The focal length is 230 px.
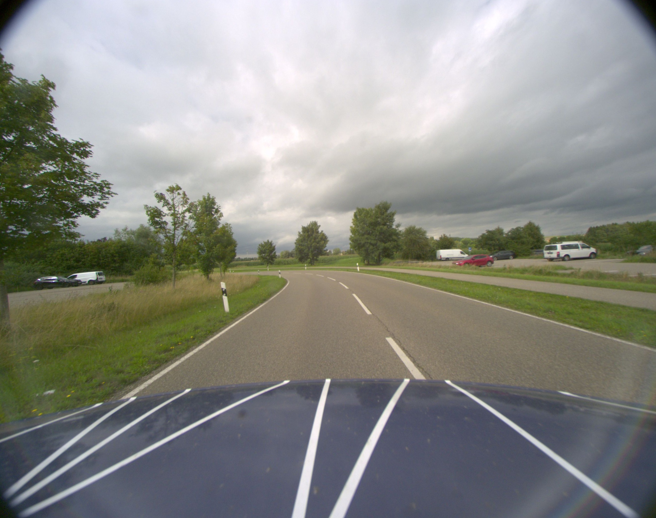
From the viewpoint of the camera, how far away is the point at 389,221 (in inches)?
1605

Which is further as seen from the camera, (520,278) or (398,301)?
(520,278)

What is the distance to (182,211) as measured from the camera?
14.0 metres

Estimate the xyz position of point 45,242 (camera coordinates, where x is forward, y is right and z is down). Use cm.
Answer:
(647, -777, -45)

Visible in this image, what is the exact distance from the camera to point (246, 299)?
1156cm

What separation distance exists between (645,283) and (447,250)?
44.0 meters

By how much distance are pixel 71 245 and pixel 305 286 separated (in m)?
11.1

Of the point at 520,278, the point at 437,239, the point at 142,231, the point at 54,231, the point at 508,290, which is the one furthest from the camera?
the point at 437,239

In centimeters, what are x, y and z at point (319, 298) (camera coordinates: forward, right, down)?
(1032, -37, 176)

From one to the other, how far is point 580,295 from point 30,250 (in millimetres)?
17717

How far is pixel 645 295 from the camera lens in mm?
8182

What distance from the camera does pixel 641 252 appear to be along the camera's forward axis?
2379 cm

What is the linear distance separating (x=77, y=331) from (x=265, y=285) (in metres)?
14.4

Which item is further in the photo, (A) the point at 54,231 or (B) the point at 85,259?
(B) the point at 85,259

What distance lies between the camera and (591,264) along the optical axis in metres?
20.7

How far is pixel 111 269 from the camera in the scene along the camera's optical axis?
39717 mm

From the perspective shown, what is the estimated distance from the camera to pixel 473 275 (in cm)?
1741

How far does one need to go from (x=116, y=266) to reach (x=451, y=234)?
2730 inches

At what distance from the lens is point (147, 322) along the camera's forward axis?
25.1 feet

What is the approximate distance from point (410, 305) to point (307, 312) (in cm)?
350

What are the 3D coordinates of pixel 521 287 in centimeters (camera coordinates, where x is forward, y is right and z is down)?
(1138, 952, 140)

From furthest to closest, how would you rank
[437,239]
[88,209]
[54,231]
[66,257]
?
[437,239] > [66,257] > [88,209] > [54,231]
